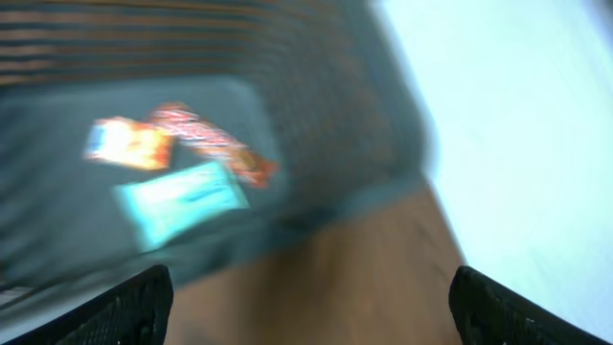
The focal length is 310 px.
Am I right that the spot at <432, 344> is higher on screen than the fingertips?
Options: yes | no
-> no
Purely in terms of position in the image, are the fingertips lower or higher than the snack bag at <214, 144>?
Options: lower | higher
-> lower
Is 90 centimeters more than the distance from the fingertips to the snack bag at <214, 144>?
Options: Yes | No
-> Yes
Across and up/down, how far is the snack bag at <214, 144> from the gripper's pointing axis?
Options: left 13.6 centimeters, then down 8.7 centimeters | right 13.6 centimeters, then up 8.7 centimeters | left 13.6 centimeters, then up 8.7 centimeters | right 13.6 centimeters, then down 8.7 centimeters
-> left 13.6 centimeters, then down 8.7 centimeters
